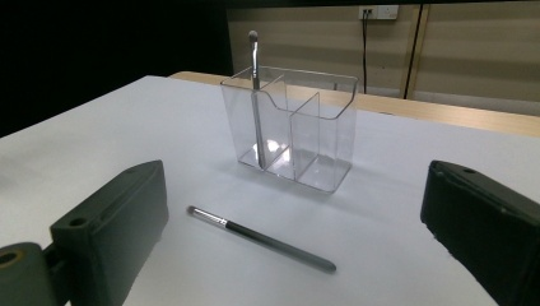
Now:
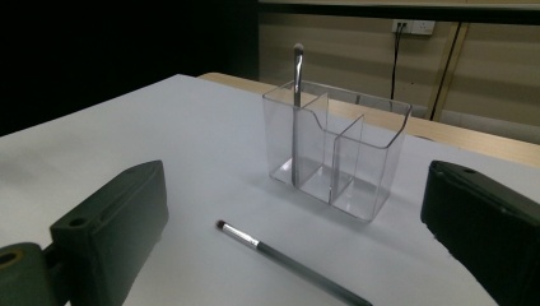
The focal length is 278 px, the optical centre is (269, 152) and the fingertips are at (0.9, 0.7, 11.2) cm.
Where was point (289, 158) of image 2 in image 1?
[255, 143]
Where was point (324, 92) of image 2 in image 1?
[280, 74]
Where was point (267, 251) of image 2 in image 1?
[236, 228]
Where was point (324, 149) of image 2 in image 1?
[283, 128]
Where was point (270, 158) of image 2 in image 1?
[236, 145]
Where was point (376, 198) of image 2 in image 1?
[335, 169]
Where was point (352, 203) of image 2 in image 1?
[315, 177]
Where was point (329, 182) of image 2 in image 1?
[292, 160]
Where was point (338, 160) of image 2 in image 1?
[296, 137]
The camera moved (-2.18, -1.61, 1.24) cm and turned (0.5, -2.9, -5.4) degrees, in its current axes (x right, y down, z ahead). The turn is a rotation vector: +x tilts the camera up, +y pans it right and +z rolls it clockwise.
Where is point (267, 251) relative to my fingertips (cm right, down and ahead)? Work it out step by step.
In image 1: (236, 228)
Lens distortion: small
Without the rotation = (236, 228) rotated by (-0.5, 2.9, 5.4) degrees = (243, 227)
Shift in x = 243 − 267 = -24 px
Pixels from centre = 243 − 269 = -26 px
Depth = (focal length × move right − pixels from centre × move ahead) / shift = (278 × (-2.18) − (-26) × 1.24) / (-24) = (-606.04 − (-32.24)) / (-24) = -573.8 / (-24) = 23.9 cm
Right of the camera = (x − centre x) × depth / focal length = (267 − 269) × 23.9 / 278 = -0.2 cm
Down from the camera = (y − centre y) × depth / focal length = (251 − 152) × 23.9 / 278 = 8.5 cm
Offset = (right, down, depth) − fingertips = (-0.2, 8.5, 23.9) − (0.9, 0.7, 11.2) = (-1.1, 7.8, 12.7) cm
Between the fingers? no
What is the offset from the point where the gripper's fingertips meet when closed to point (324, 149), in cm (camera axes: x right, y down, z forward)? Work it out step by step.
In image 1: (283, 128)
Lens distortion: small
Without the rotation = (283, 128) rotated by (-0.5, 2.9, 5.4) degrees = (299, 132)
Shift in x = 299 − 324 = -25 px
Pixels from centre = 299 − 269 = 30 px
Depth = (focal length × move right − pixels from centre × move ahead) / shift = (278 × (-2.18) − 30 × 1.24) / (-25) = (-606.04 − 37.2) / (-25) = -643.24 / (-25) = 25.7 cm
Right of the camera = (x − centre x) × depth / focal length = (324 − 269) × 25.7 / 278 = 5.1 cm
Down from the camera = (y − centre y) × depth / focal length = (149 − 152) × 25.7 / 278 = -0.3 cm
Offset = (right, down, depth) − fingertips = (5.1, -0.3, 25.7) − (0.9, 0.7, 11.2) = (4.2, -1.0, 14.5) cm
Between the fingers? no
